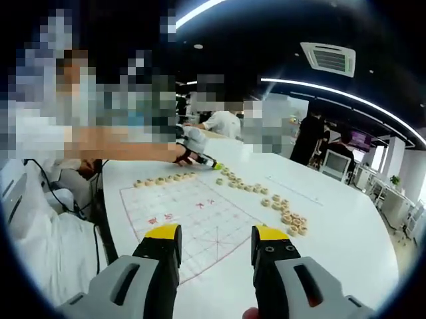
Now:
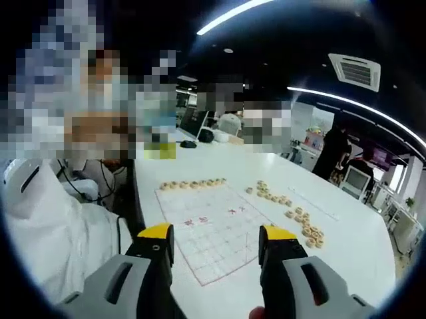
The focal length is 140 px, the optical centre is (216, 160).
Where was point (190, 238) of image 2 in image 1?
hidden
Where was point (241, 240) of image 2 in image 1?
[211, 236]
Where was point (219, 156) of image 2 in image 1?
hidden
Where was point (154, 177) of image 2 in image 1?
[120, 176]
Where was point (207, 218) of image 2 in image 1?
[172, 215]
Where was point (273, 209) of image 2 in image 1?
[247, 198]
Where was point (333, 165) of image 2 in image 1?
[310, 151]
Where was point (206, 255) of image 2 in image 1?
hidden
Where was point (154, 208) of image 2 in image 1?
[119, 208]
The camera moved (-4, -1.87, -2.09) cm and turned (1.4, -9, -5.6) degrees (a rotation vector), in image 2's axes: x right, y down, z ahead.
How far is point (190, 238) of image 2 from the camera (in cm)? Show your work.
Same point in image 1: hidden, so can't triangulate
Depth by eye ≈ 23.8 cm
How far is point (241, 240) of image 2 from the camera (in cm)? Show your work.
Same point in image 1: (211, 236)
Lens distortion: too large to triangulate
Depth by eye ≈ 25.8 cm
